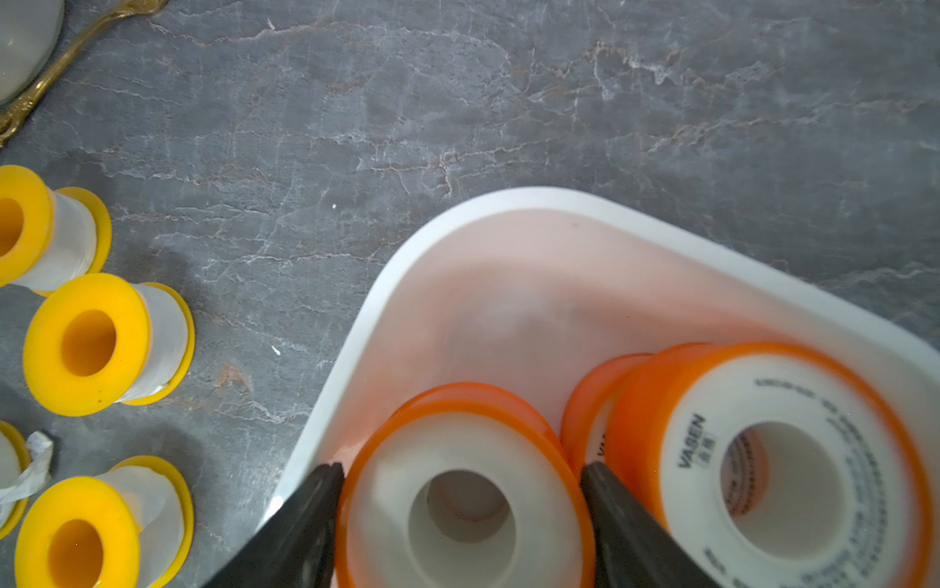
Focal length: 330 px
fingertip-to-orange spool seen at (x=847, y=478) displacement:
right by 0.099m, up by 0.010m, back by 0.006m
